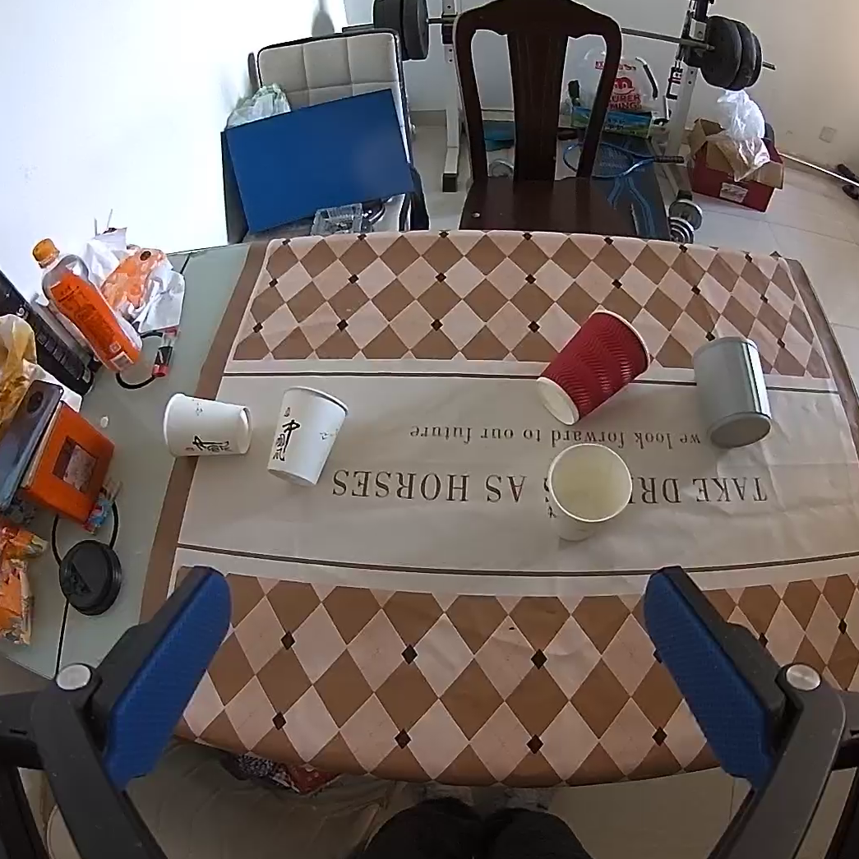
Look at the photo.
Q: Would a left-to-right scan of this photo reach the white paper cup seen at (x=309, y=423) before the red ribbed paper cup seen at (x=606, y=353)?
A: yes
Q: To slide the red ribbed paper cup seen at (x=606, y=353) away from the white paper cup seen at (x=309, y=423), which way should I push it, left or right, from the camera's view?
A: right
